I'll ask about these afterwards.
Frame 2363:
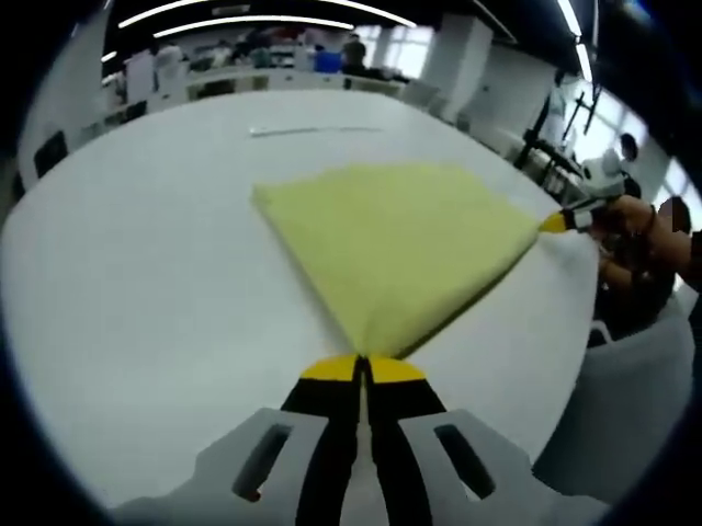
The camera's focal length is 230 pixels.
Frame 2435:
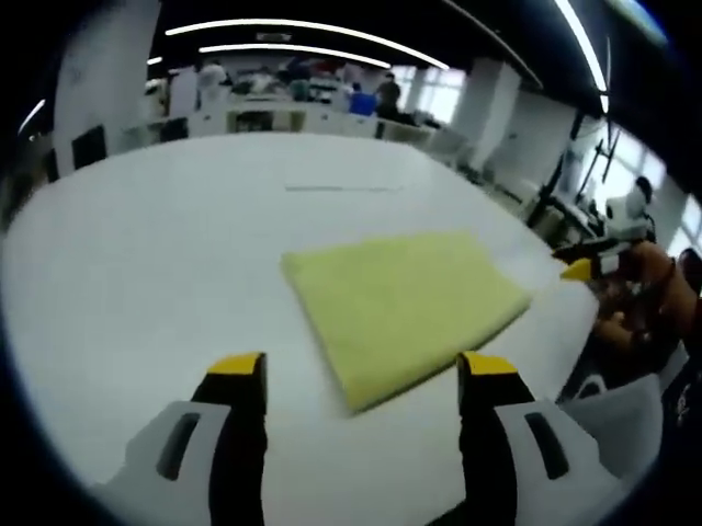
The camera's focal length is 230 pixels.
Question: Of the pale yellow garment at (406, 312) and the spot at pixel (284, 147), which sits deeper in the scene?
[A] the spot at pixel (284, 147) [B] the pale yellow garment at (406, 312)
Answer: A

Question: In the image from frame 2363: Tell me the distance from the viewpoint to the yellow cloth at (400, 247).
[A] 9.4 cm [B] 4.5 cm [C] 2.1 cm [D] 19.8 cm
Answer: D

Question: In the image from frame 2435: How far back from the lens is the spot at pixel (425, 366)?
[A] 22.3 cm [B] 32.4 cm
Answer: A

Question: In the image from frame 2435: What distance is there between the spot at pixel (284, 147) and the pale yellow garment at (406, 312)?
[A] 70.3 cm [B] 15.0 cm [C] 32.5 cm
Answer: A

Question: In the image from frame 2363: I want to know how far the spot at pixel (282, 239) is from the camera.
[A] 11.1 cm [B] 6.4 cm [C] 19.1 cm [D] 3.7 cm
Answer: C

